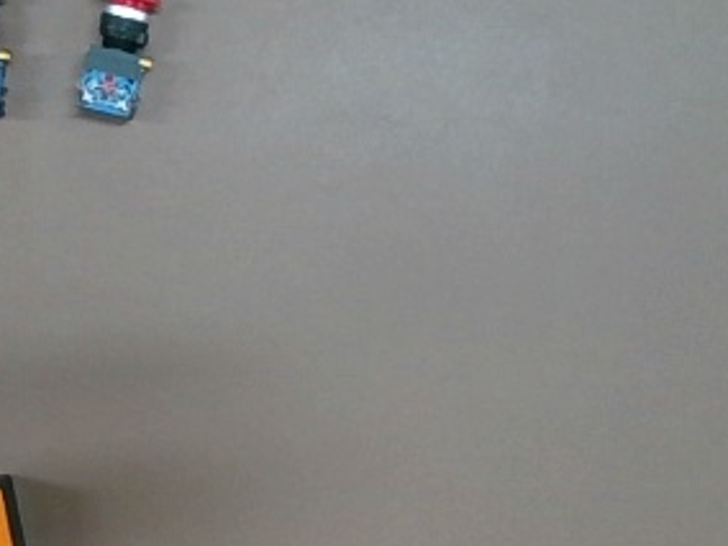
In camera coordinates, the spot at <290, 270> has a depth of 25.4in.
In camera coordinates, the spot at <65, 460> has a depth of 25.1in.
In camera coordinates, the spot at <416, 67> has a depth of 25.3in.
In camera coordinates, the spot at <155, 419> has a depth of 25.3in.
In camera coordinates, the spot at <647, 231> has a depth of 26.4in.
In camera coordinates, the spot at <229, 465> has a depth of 25.6in.
